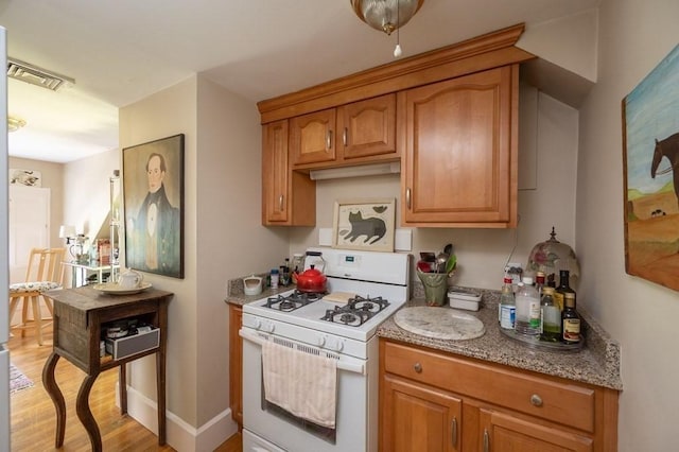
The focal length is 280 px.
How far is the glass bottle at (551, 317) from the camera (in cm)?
113.5
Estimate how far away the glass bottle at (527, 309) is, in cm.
121.0
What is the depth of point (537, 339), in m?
1.098
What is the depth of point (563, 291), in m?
1.139
